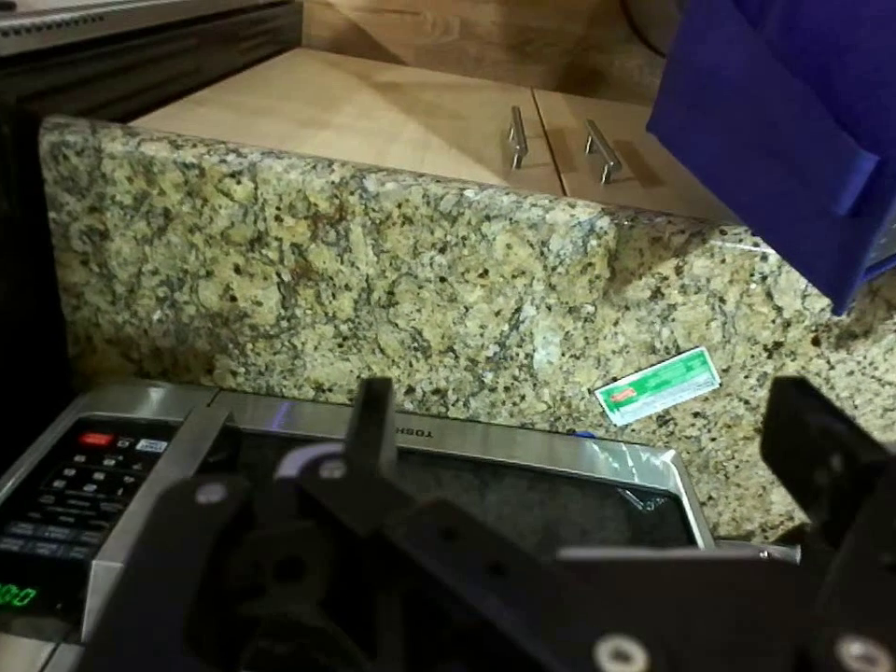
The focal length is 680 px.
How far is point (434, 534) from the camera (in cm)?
9.2
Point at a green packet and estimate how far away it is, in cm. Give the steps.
Pixel: (661, 385)
Endpoints: (605, 409), (713, 365)
Apparent span = sqrt((713 - 605)**2 + (409 - 365)**2) = 117 px
Actual span ~ 9.5 cm
Distance from the camera = focal length * actual span / apparent span = 680 * 9.5 / 117 = 55.2 cm
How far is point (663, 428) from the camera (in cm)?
59.3
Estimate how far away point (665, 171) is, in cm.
78.3
